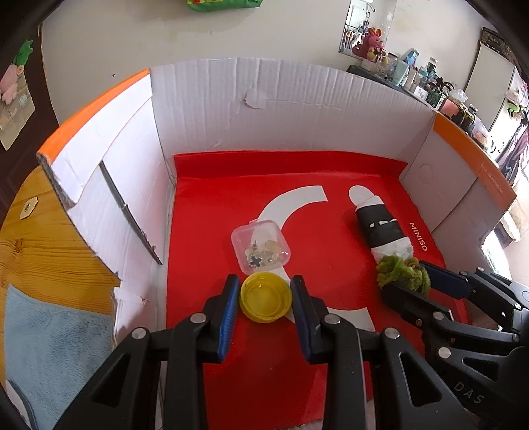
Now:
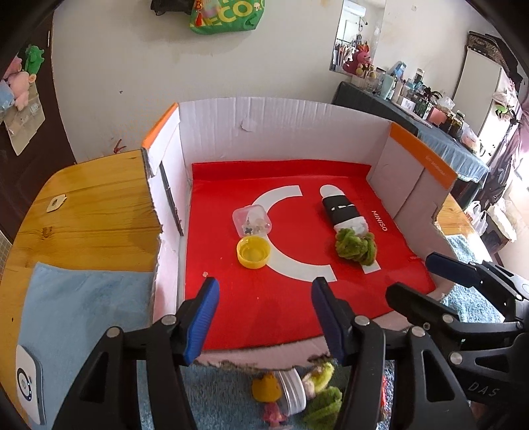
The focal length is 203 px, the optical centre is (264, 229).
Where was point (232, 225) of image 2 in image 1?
[231, 250]
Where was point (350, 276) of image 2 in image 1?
[390, 321]
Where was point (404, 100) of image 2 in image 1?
[417, 88]
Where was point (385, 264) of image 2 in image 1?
hidden
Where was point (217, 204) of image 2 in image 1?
[209, 214]
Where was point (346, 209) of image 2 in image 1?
[388, 225]
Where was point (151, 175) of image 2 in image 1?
[70, 204]
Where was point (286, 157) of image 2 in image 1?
[306, 147]
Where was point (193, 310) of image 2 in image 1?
on the gripper
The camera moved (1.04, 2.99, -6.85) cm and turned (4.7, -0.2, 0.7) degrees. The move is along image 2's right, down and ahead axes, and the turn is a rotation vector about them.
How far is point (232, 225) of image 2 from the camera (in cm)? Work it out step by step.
Same point in image 1: (231, 250)
Lens distortion: small
With the camera's turn undone = (231, 250) rotated by (-4.7, 0.2, -0.7) degrees = (232, 267)
Parallax in y = 267 − 225 = 42 px
Pixels from centre = 267 − 229 = 38 px
Depth = (focal length × move down − pixels from centre × move ahead) ÷ parallax = (203 × 2.99 − 38 × (-6.85)) ÷ 42 = (606.97 − (-260.3)) ÷ 42 = 867.27 ÷ 42 = 20.6 cm
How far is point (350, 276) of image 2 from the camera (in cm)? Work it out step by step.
Same point in image 1: (390, 321)
Lens distortion: too large to triangulate
Estimated depth ≈ 17.8 cm
